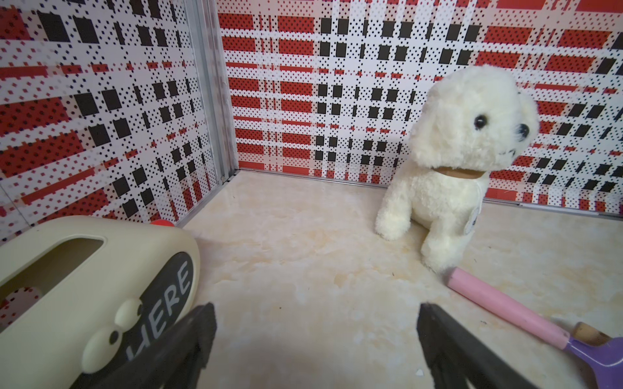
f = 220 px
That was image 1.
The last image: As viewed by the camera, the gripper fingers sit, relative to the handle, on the left.
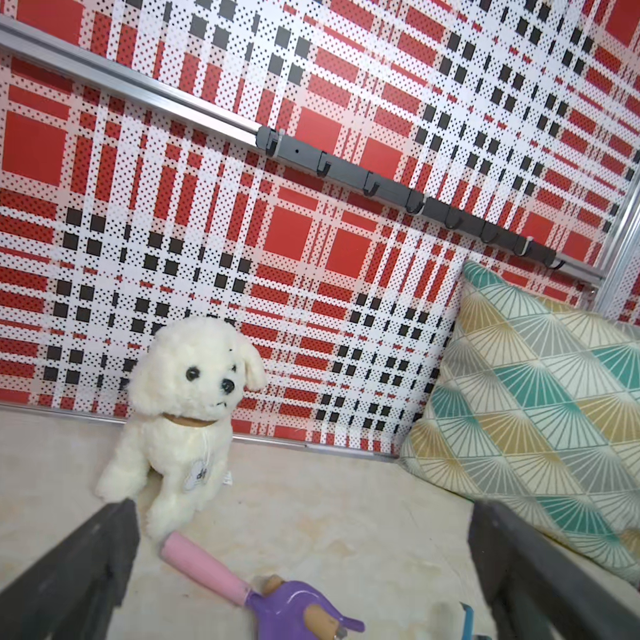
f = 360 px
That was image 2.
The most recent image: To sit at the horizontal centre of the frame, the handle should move right.
